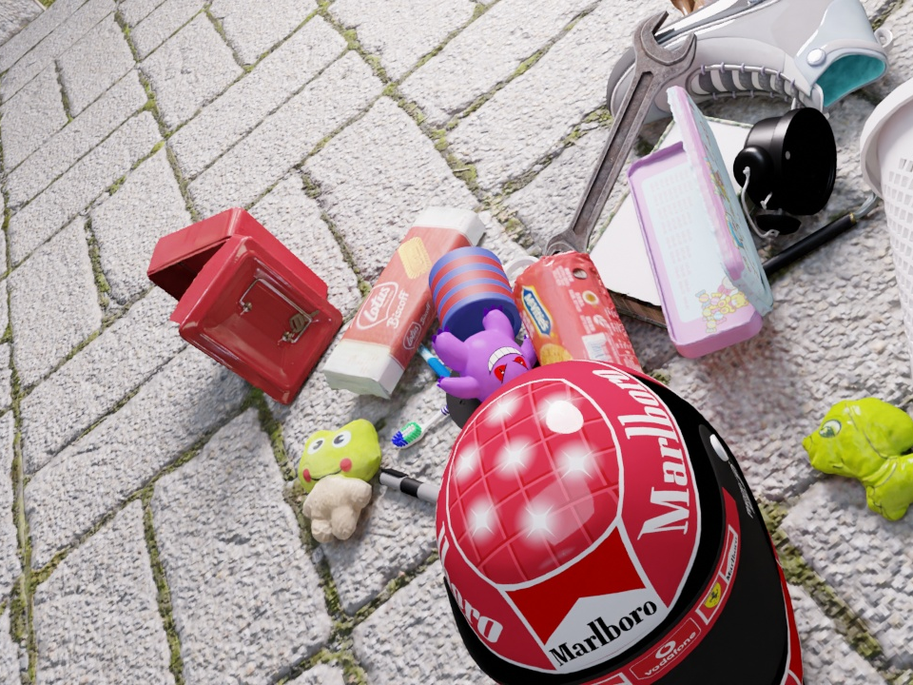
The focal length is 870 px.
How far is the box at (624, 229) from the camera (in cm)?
79.2
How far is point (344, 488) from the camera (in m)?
0.79
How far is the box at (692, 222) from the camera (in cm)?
69.9
